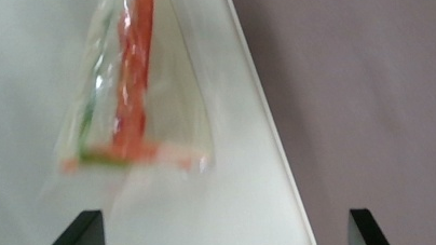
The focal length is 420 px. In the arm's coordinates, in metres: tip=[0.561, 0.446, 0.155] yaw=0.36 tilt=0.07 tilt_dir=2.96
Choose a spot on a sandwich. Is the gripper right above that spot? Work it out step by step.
Sandwich: at (127, 81)
Where the gripper would land: (258, 122)
Error right in the image ≈ -0.077 m
Error up in the image ≈ 0.039 m
Image right, in the arm's axes = (cos(yaw), sin(yaw)) = (cos(0.36), sin(0.36)) = (0.936, 0.352)
Image up, in the arm's axes = (-sin(yaw), cos(yaw)) = (-0.352, 0.936)
Move = error right × image right + error up × image up = -0.077 × (0.936, 0.352) + 0.039 × (-0.352, 0.936) = (-0.086, 0.009) m
Target = tip + move = (0.561, 0.446) + (-0.086, 0.009) = (0.475, 0.455) m
Length of the move = √((-0.086)² + 0.009²) = 0.086 m
Lined up (within 0.02 m)? 0.086 ≥ 0.02, so no
